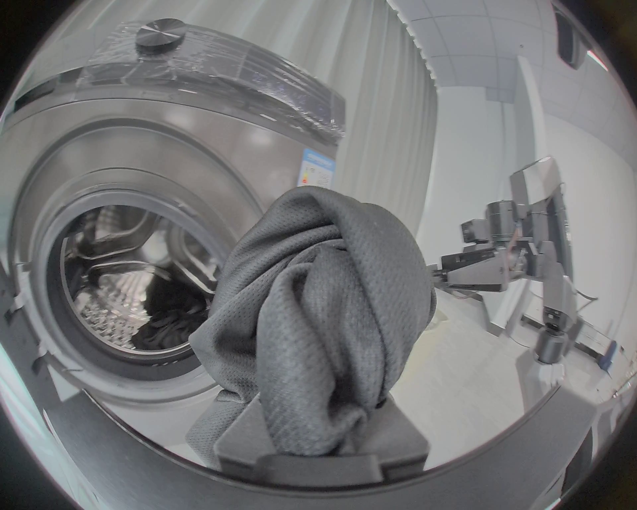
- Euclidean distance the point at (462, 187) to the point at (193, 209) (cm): 256.6
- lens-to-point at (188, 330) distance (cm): 34.9
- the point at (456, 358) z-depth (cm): 76.1
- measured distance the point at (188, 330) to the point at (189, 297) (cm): 13.2
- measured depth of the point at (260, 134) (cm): 17.9
